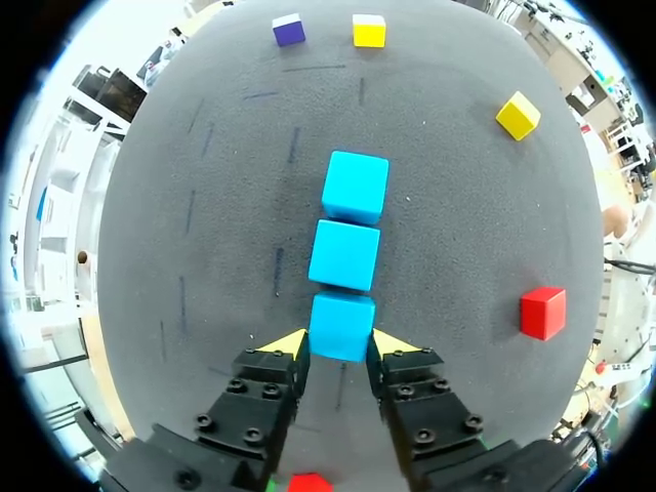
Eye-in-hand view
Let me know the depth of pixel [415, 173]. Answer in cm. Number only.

13.0

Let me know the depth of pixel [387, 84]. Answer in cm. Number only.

13.7

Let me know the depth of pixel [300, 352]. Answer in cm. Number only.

8.7

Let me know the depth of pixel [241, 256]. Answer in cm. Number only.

13.5

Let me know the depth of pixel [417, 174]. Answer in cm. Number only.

13.0

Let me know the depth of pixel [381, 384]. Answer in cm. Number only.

7.0

